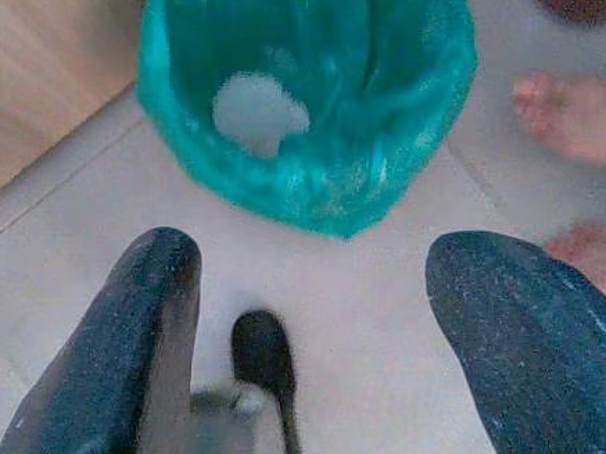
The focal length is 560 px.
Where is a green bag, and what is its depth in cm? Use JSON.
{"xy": [305, 67], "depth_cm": 61.0}
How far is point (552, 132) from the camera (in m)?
0.569
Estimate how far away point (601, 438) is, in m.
0.058
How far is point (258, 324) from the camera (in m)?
0.641
